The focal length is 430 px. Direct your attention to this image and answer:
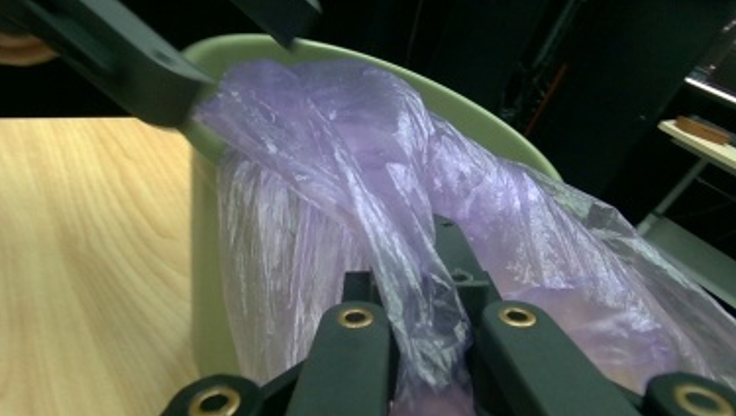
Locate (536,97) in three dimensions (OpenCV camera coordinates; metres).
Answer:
(0.799, -0.523, 2.007)

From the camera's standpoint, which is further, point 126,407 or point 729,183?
point 729,183

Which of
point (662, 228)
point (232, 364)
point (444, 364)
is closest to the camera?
point (444, 364)

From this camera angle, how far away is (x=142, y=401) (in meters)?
0.262

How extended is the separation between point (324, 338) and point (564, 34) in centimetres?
220.1

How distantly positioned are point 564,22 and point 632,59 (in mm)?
438

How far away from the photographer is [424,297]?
82 millimetres

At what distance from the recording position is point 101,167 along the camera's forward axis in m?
0.428

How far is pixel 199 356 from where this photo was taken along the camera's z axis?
27.8 cm

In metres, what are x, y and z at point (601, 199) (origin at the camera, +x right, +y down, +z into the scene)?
(0.909, -0.034, 1.640)

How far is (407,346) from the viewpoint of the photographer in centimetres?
7.4

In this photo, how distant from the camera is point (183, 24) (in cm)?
119.0

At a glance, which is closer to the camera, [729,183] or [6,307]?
[6,307]

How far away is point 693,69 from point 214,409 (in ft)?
5.733

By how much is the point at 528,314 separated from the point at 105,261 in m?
0.358

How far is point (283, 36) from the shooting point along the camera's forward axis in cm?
17.5

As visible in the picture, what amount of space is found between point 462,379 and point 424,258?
2.5cm

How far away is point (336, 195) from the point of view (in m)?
0.114

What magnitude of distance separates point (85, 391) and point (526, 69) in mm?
2062

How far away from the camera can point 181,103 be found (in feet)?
0.363

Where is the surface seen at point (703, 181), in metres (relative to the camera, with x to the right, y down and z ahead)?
(1.287, -0.101, 1.605)

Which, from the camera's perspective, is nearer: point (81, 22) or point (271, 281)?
point (81, 22)

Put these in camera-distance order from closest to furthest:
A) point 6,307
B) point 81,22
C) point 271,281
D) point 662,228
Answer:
point 81,22 → point 271,281 → point 6,307 → point 662,228
